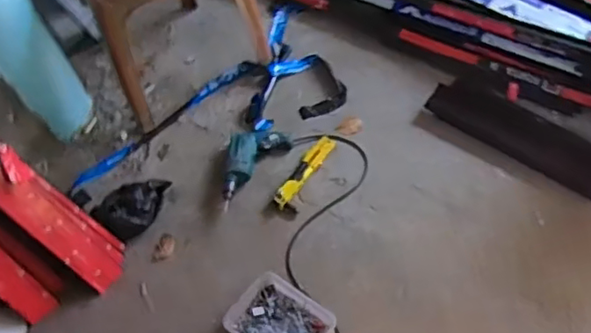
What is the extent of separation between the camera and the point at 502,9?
1.752 m

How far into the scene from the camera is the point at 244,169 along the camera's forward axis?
1.587 meters

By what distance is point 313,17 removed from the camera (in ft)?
6.398

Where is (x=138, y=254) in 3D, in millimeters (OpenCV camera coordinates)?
(-386, 226, 1508)

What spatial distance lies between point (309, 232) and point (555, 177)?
658 mm

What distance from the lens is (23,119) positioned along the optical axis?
160.8 cm

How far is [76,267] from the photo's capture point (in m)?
1.421

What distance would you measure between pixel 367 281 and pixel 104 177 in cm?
77.5

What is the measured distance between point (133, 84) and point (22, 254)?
0.511 m

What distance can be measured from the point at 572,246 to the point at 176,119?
1.127 meters

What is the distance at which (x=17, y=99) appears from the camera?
1580mm

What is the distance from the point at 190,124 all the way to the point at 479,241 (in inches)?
33.99

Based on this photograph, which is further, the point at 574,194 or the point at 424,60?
the point at 424,60

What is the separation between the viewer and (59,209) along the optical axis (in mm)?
1378

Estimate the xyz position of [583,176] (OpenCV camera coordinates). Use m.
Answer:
(0.751, 0.027, 1.484)

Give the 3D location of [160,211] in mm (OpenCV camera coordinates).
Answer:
(-343, 123, 1571)

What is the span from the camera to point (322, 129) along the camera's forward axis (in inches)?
66.71

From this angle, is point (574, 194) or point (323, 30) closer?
point (574, 194)

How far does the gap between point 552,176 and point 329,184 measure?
0.587 m

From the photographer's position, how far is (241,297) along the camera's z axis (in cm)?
138.2
